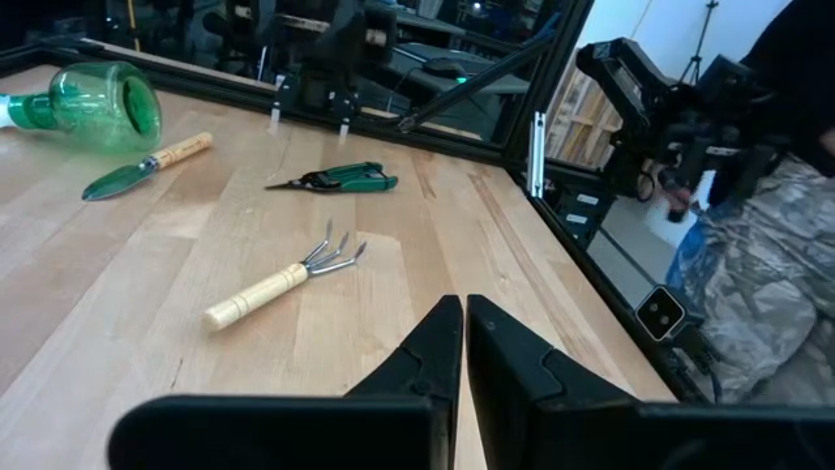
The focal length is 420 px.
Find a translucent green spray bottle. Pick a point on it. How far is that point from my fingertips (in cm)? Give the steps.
Where the fingertips would meet: at (460, 313), depth ≈ 11.0 cm
Translucent green spray bottle: at (99, 105), depth ≈ 39.6 cm
Forward = object depth − fingertip depth = 39.6 − 11.0 = 28.6 cm
Right of the fingertips ≈ -31.5 cm
Down from the fingertips ≈ -14.6 cm
Total distance = √(forward² + right² + down²) = √(28.6² + (-31.5)² + (-14.6)²) = 45.0 cm
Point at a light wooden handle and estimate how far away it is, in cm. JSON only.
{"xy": [232, 308], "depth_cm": 28.5}
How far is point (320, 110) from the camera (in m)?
0.677
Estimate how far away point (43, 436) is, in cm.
20.5
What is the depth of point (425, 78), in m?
0.952
